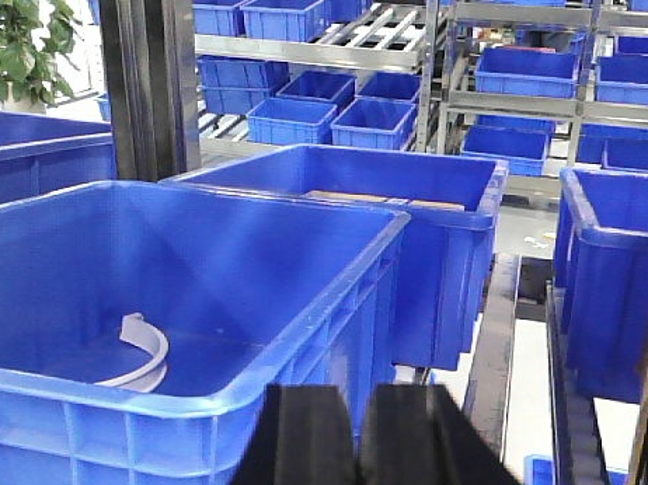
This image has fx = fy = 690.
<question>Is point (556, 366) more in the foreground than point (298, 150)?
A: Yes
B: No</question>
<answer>A</answer>
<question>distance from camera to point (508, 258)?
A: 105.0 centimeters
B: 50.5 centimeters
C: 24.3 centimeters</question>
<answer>A</answer>
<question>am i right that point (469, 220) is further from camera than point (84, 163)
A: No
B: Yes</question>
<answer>A</answer>
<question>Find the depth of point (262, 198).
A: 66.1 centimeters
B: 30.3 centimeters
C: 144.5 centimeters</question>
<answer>A</answer>
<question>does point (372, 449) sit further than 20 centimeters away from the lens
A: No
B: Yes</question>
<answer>A</answer>
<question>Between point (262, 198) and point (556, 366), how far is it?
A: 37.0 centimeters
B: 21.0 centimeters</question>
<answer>A</answer>
